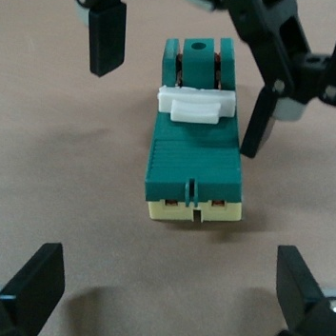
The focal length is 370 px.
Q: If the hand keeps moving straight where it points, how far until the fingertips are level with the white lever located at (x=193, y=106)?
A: 20 millimeters
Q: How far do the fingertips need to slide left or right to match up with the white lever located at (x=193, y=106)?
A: 10 millimeters to the right
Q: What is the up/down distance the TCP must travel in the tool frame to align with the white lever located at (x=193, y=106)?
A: 70 millimeters up
